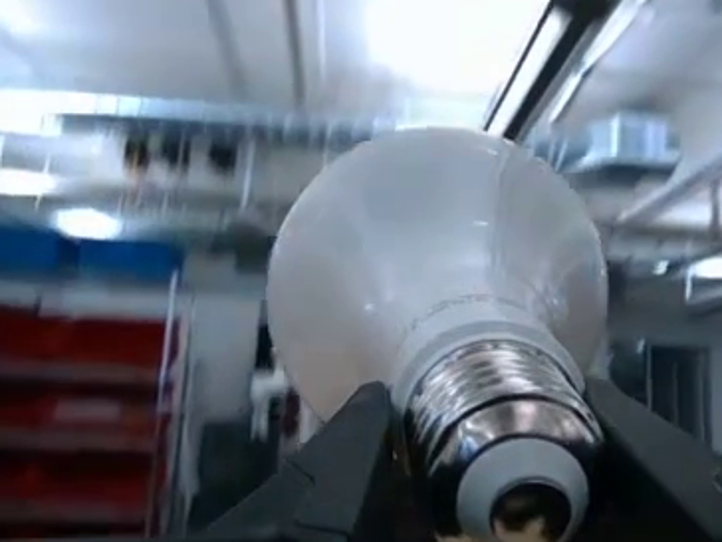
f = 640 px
How big is the depth gap between pixel (58, 296) and pixel (387, 145)? Answer in a sentence.
Along the optical axis, pixel (58, 296) is offset behind pixel (387, 145) by 3.30 metres.
Range to pixel (441, 193)? Answer in a sentence.
The camera sees pixel (441, 193) at a depth of 0.13 metres.
Distance from camera to pixel (42, 449): does it exceed 1 metre?
yep
need distance pixel (42, 449) to pixel (387, 145)
Answer in a sentence.
The 3D distance between pixel (42, 449) and pixel (387, 145) comes to 3.41 metres.
From where this photo was taken, how far away is pixel (137, 64)? Answer in a sentence.
The camera is separated from pixel (137, 64) by 3.86 metres.
From where this photo was taken, how far away is pixel (298, 122)? Answer in a sentence.
Pixel (298, 122) appears at a camera distance of 4.00 metres.
